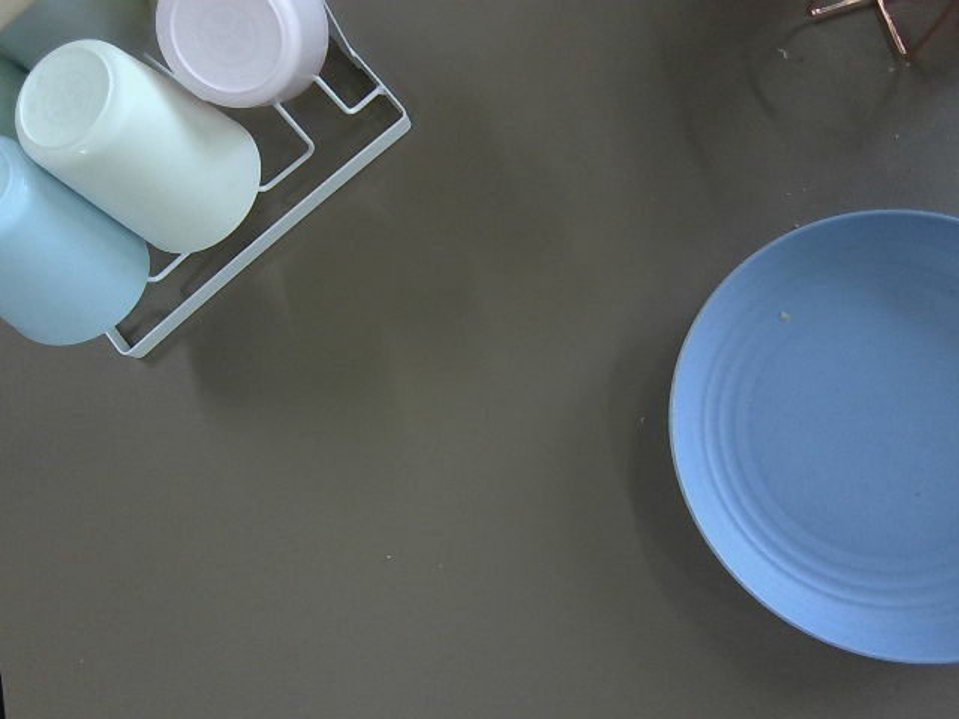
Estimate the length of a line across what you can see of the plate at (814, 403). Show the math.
Actual size ~ 20.9 cm
Edges: (814, 223), (814, 635)
Apparent size = 635 - 223 = 412 px
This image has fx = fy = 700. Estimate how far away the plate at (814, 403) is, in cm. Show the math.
Distance from the camera = focal length * actual size / apparent size = 700 * 20.9 / 412 = 35.5 cm
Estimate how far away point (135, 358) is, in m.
0.436
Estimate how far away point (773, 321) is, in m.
0.383
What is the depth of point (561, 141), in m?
0.420
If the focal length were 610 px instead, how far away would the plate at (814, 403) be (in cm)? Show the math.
Distance from the camera = focal length * actual size / apparent size = 610 * 20.9 / 412 = 30.9 cm
